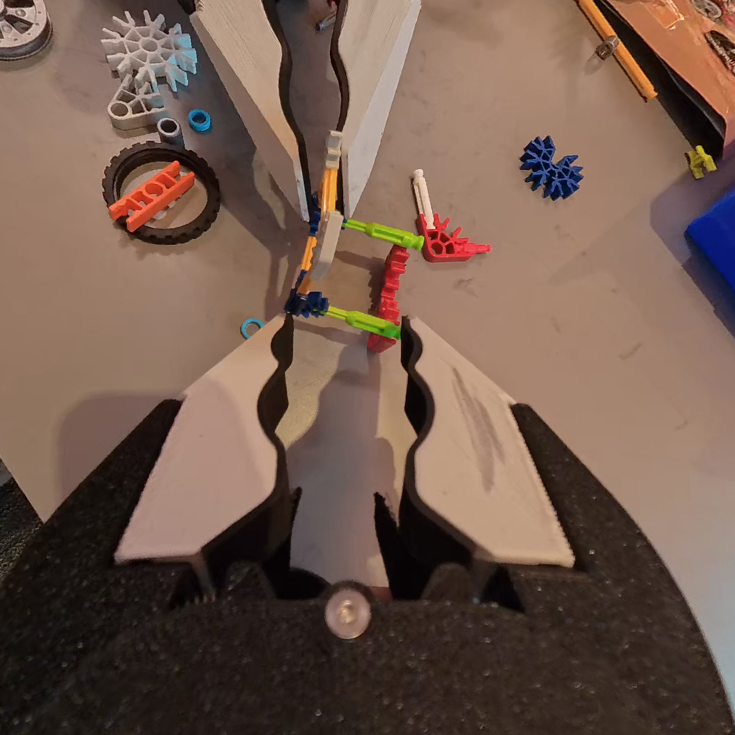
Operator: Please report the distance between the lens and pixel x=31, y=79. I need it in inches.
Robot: 6.2 in
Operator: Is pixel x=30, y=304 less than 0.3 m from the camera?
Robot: yes
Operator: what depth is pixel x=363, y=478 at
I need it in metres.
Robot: 0.166 m
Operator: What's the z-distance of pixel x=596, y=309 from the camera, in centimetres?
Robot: 22.1 cm
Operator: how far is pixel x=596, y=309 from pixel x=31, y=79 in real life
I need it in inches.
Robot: 11.3 in
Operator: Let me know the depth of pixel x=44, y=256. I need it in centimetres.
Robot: 14.6 cm
